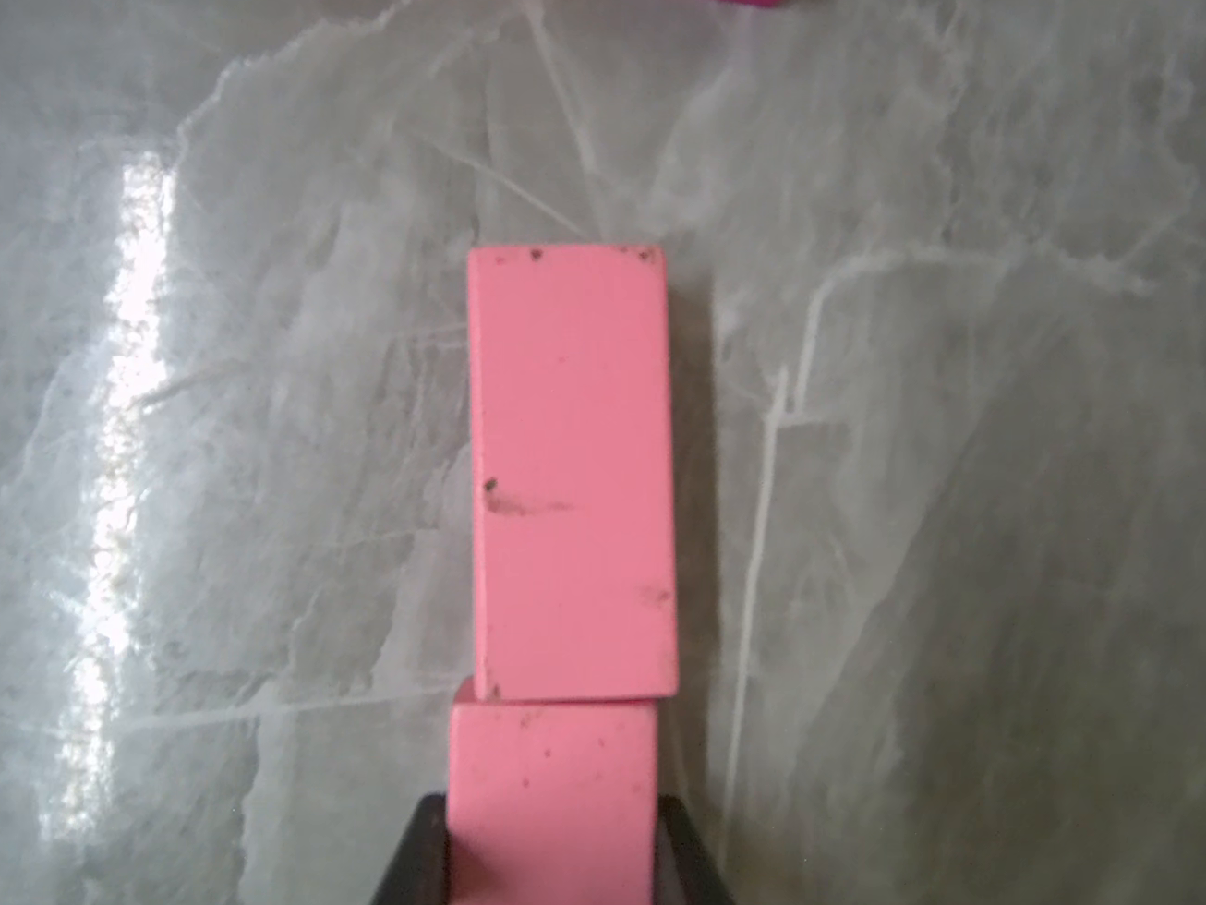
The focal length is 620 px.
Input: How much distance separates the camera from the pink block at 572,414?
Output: 8.7 centimeters
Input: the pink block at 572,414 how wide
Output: 2.7 centimeters
